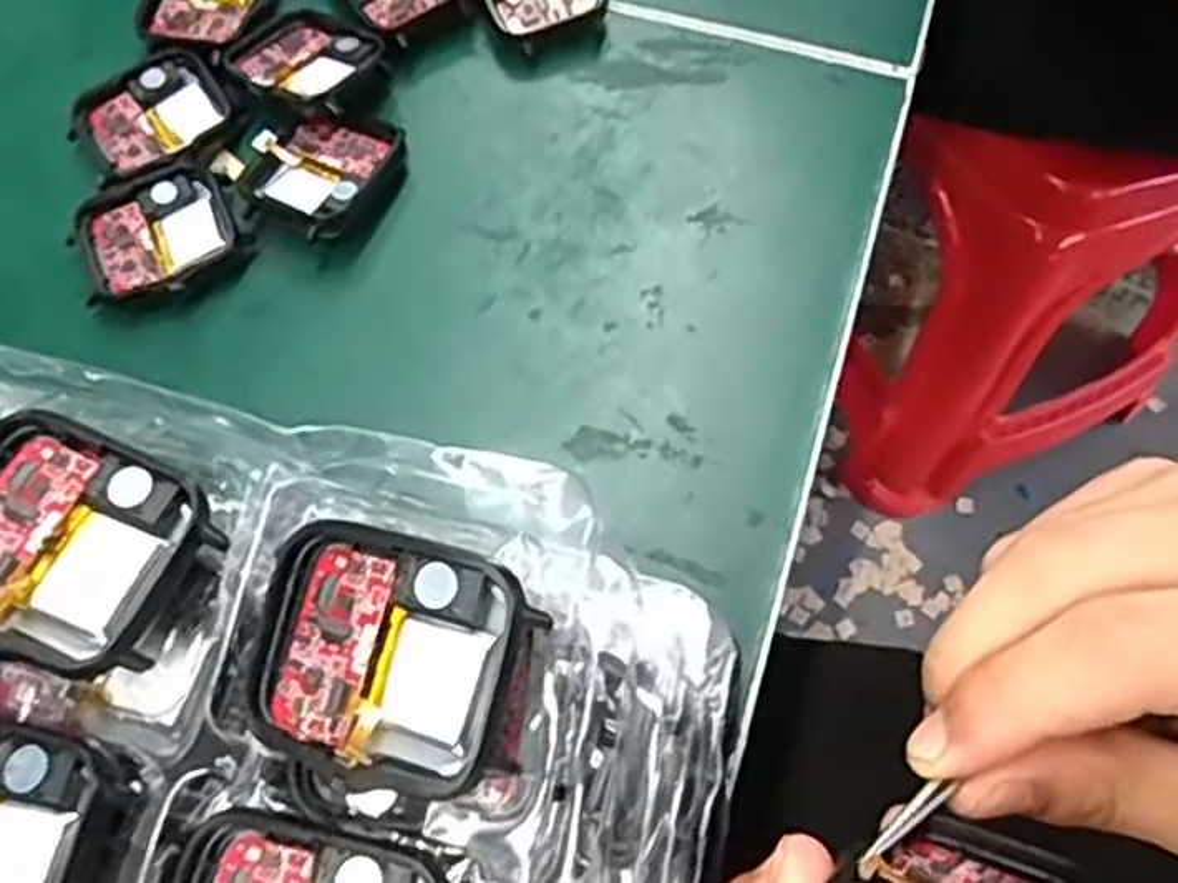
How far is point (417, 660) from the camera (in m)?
0.164
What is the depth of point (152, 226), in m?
0.297
